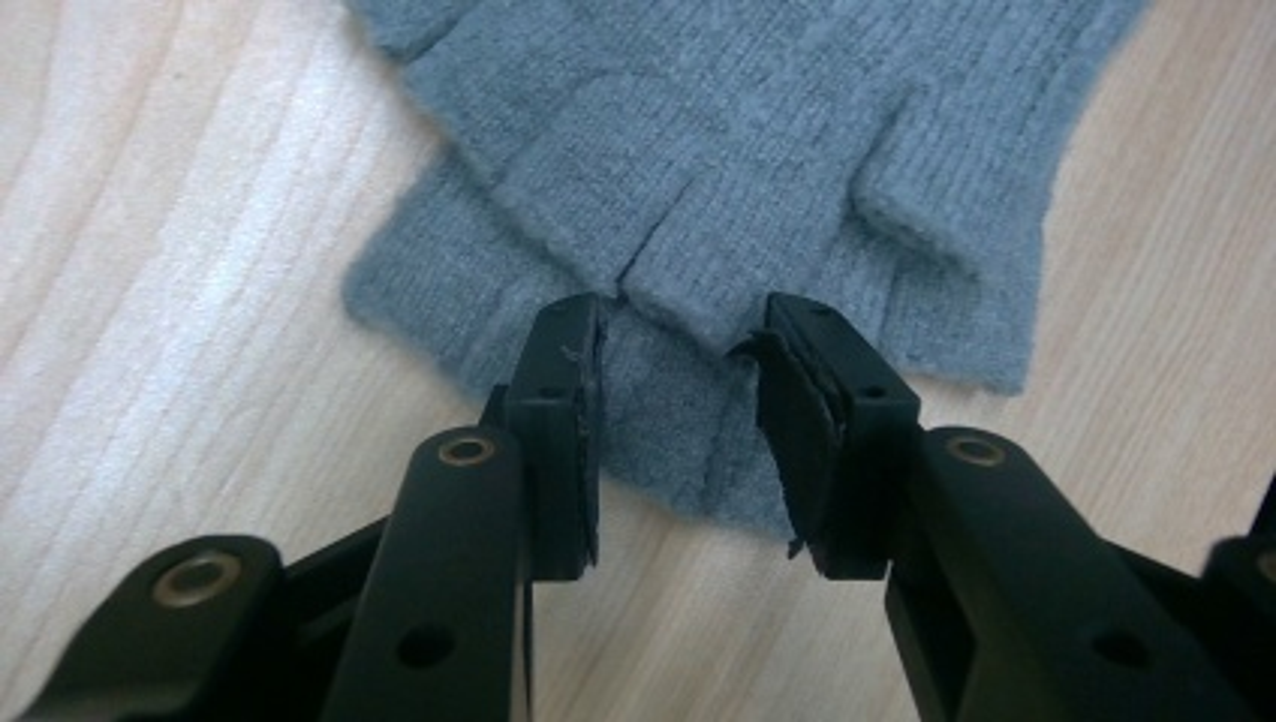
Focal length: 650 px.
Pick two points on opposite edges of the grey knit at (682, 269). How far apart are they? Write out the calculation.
Actual size ≈ 12.7 cm
Edges: (353, 269), (1039, 269)
Apparent size = 1039 - 353 = 686 px
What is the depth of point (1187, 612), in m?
0.062
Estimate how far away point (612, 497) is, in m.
0.113
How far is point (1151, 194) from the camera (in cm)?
13.4
